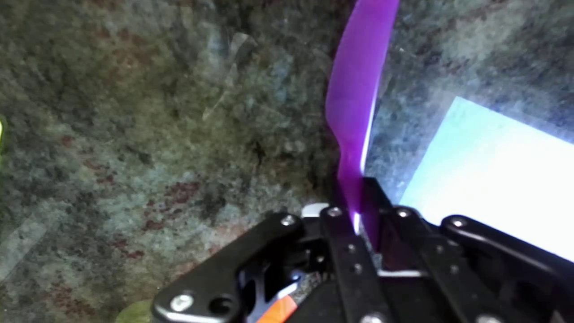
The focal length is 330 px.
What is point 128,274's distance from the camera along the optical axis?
0.187 m

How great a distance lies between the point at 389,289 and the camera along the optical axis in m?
0.089

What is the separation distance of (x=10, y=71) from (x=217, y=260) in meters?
0.120

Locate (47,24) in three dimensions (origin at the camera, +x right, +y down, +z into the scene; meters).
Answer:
(-0.095, -0.054, 0.129)

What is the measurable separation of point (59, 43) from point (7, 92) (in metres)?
0.032

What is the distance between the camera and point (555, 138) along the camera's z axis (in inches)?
7.17

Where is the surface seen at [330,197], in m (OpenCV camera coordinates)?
(0.018, 0.015, 0.146)

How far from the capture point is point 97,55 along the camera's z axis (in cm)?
13.6

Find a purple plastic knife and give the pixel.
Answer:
(358, 80)

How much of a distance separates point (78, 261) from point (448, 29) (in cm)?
22.1

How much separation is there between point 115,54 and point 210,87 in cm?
4.0

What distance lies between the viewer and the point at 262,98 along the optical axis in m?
0.152

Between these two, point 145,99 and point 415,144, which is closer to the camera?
point 145,99

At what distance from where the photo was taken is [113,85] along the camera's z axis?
0.465ft

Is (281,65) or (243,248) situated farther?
(281,65)

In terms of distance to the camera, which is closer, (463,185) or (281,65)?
(281,65)

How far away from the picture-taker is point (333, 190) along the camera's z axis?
0.492 ft

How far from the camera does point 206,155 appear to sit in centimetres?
16.1
